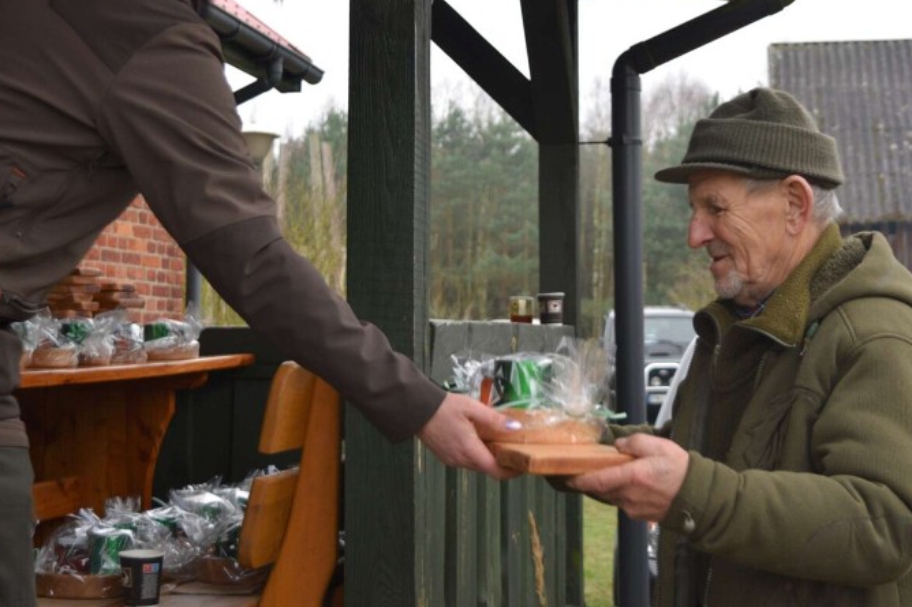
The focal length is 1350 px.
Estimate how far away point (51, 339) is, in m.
3.961
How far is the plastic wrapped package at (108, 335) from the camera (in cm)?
426.2
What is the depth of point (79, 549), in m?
3.434
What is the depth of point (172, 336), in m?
4.527
